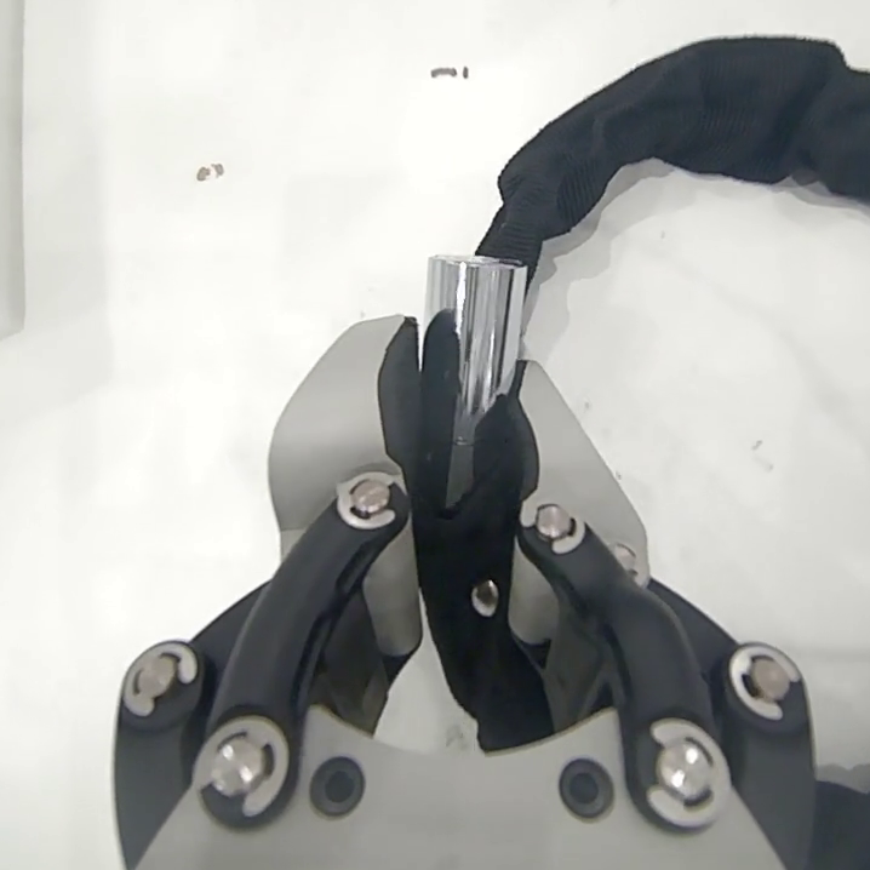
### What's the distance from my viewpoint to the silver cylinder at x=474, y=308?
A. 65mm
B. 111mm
B

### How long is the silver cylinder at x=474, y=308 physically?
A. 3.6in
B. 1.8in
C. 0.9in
B

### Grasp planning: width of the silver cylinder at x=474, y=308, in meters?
0.017m

